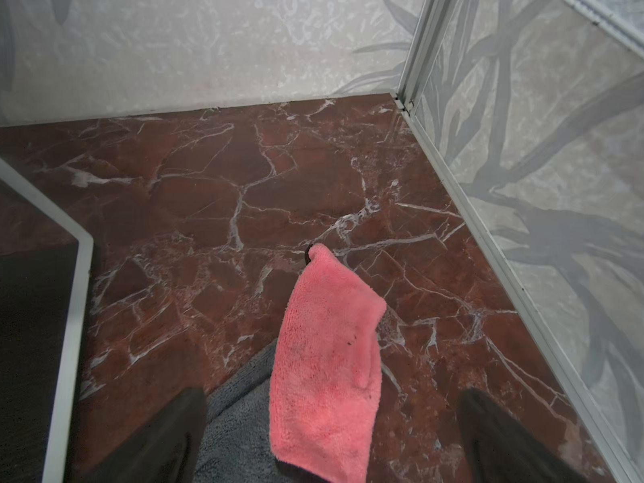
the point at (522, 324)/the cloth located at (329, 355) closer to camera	the cloth located at (329, 355)
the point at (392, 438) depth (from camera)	22.3 centimetres
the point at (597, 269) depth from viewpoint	26.3 centimetres
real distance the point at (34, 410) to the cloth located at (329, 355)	22.5 centimetres
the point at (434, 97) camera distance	45.1 centimetres
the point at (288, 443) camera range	18.6 centimetres
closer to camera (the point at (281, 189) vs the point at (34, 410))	the point at (34, 410)
